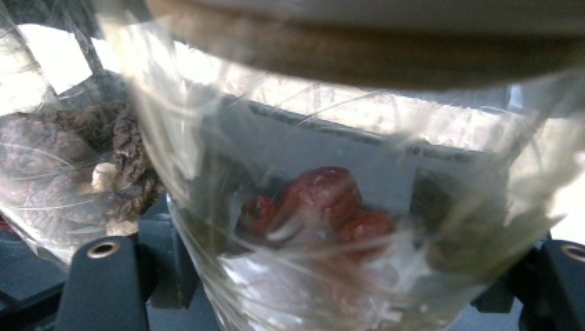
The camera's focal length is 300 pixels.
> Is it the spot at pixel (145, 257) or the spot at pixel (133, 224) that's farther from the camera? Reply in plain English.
It would be the spot at pixel (133, 224).
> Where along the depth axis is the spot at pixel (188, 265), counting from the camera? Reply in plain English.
Somewhere near 7.3 cm.
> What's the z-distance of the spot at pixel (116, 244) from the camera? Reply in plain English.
Close to 6.3 cm.
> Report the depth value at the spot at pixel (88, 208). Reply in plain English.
Looks like 10.3 cm.
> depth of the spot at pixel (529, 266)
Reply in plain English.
It's 6.6 cm away.
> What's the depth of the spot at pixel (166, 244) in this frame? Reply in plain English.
I'd say 6.9 cm.
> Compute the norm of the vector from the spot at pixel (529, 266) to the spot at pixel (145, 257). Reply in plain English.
About 8.6 cm, straight-line.
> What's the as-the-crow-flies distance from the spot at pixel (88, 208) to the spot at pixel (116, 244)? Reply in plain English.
Estimated: 5.2 cm.
